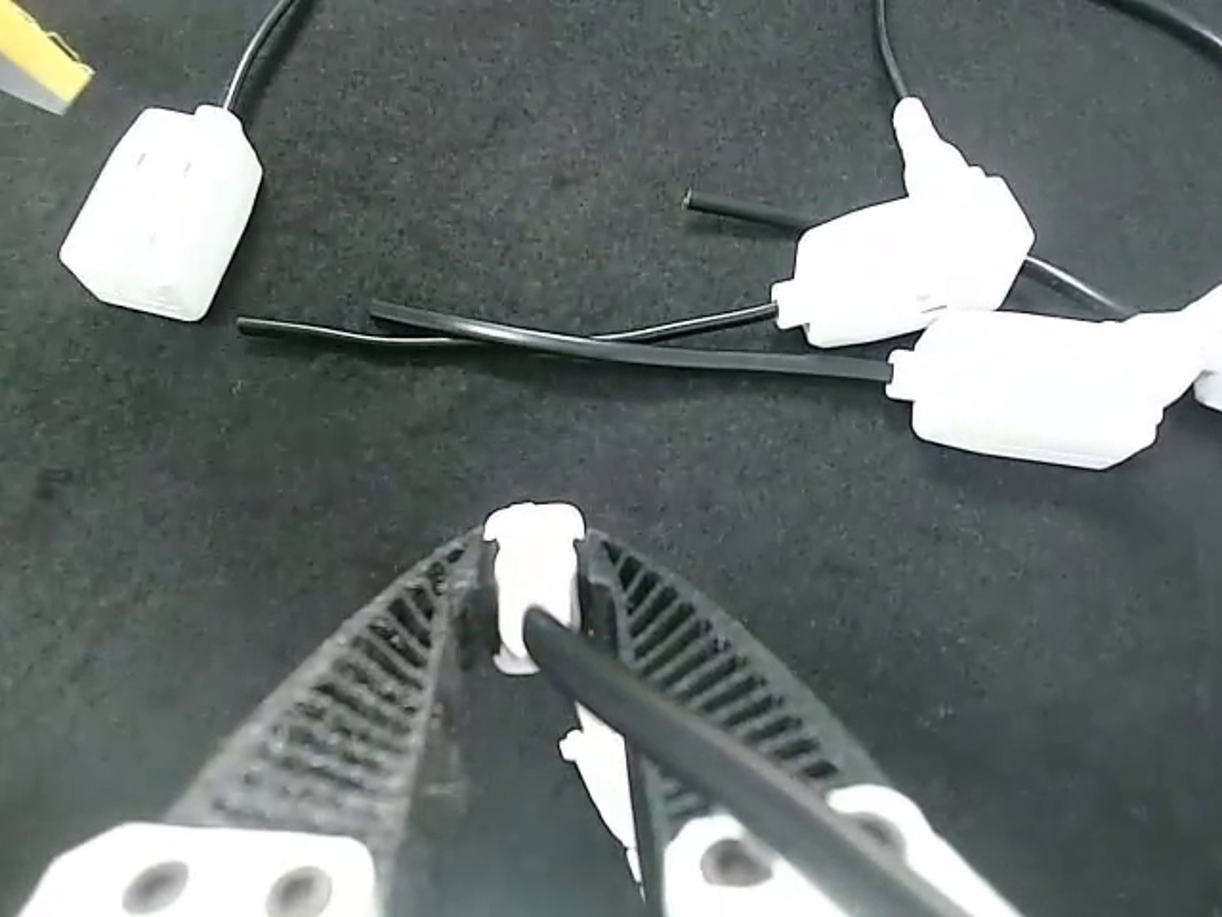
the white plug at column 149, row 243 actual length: 0.05 m.
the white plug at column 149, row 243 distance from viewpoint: 0.20 m.
